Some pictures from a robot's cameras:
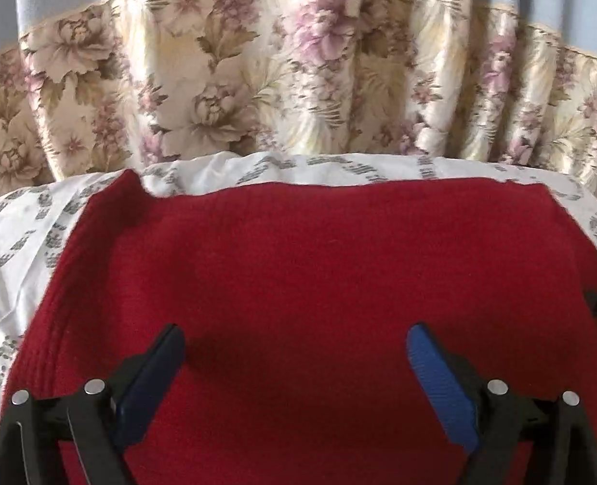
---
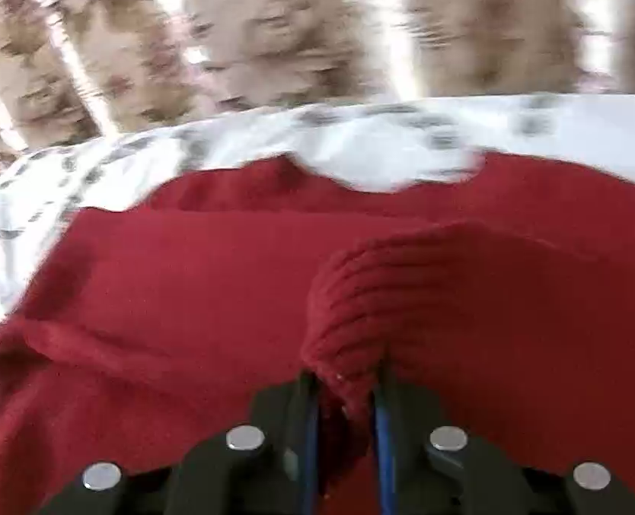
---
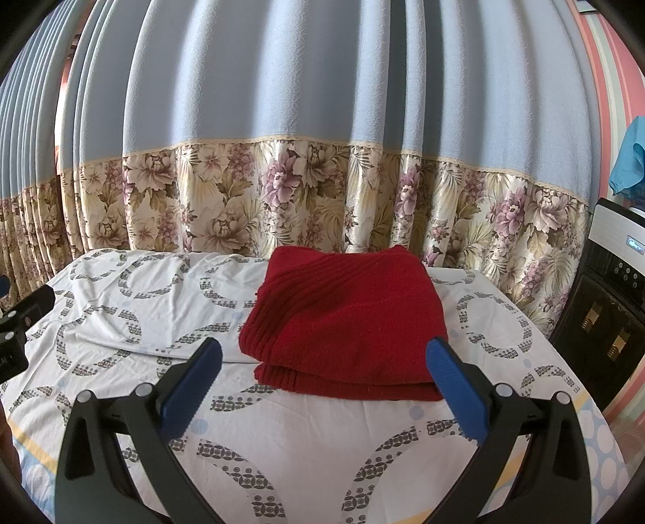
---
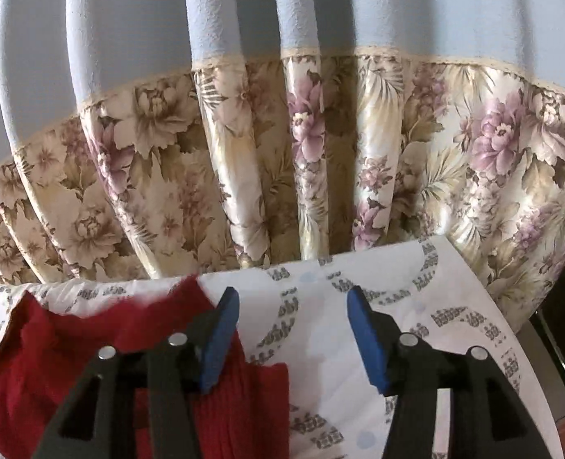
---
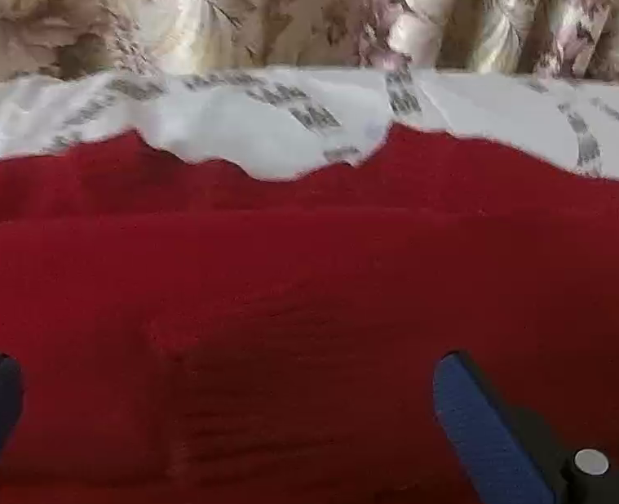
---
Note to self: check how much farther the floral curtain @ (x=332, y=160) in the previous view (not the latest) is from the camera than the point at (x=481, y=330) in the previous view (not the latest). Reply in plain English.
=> The difference in camera distance, the floral curtain @ (x=332, y=160) in the previous view (not the latest) minus the point at (x=481, y=330) in the previous view (not the latest), is 22.2 centimetres.
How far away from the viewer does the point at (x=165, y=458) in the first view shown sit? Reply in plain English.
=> The point at (x=165, y=458) in the first view shown lies at roughly 8.5 centimetres from the camera.
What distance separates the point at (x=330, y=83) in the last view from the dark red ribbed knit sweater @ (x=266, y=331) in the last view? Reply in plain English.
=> Measured in 3D, the distance from the point at (x=330, y=83) in the last view to the dark red ribbed knit sweater @ (x=266, y=331) in the last view is 20.7 centimetres.
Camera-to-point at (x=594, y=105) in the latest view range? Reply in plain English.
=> Seen from the camera, the point at (x=594, y=105) in the latest view lies at a depth of 35.6 centimetres.
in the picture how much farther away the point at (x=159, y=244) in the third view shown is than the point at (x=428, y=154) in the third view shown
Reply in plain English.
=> With the point at (x=428, y=154) in the third view shown set to zero depth, the point at (x=159, y=244) in the third view shown sits at 13.4 centimetres.
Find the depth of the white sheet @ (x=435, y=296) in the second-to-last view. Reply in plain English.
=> The camera depth at the white sheet @ (x=435, y=296) in the second-to-last view is 23.8 centimetres.
